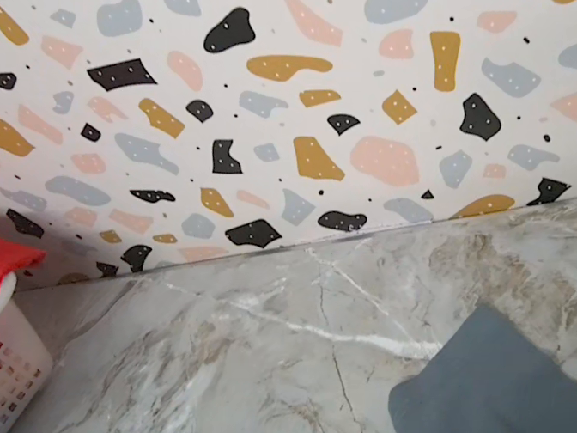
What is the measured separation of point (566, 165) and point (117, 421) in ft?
1.406

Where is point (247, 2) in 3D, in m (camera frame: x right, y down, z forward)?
(-0.026, -0.142, 0.413)

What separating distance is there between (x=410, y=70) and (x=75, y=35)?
0.259 meters

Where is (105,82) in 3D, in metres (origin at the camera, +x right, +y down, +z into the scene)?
(-0.142, -0.104, 0.506)

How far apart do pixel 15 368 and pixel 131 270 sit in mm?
154

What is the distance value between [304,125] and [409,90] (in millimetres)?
97

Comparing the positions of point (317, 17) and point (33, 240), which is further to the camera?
point (33, 240)

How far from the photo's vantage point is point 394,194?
20.22 inches

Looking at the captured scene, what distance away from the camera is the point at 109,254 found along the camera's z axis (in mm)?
694

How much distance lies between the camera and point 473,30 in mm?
376

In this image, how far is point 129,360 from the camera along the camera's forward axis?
1.924ft

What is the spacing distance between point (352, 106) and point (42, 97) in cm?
26.6

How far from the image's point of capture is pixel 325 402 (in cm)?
44.3

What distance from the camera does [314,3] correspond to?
1.310ft

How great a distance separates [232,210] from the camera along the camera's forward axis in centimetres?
58.8

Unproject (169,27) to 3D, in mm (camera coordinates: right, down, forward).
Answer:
(-83, -133, 448)

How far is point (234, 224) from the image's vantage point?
602mm

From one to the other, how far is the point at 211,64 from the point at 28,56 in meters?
0.150

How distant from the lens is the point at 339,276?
1.685 ft
